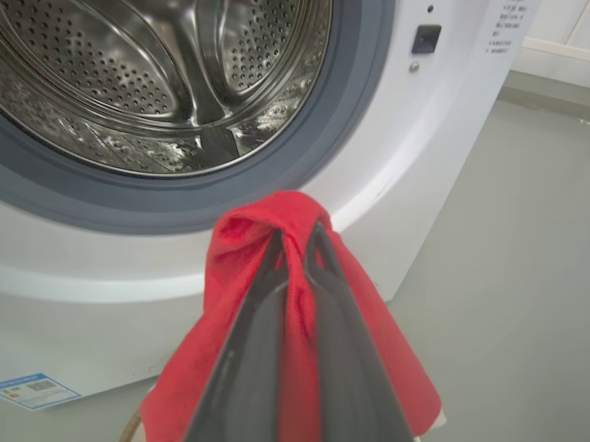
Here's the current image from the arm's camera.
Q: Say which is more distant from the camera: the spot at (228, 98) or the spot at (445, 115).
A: The spot at (228, 98).
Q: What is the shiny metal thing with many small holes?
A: It is the drum of a washing machine.
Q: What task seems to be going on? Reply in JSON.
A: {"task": "loading a red cloth into a washing machine"}
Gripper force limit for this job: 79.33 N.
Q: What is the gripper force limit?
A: The gripper force limit is 79.33 N.
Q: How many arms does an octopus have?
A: Eight arms
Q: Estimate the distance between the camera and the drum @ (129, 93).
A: 0.561 m.
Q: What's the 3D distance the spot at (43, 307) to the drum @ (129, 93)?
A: 0.421 m.
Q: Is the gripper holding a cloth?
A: Yes, the gripper is holding a cloth.
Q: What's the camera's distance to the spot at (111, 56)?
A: 0.511 m.
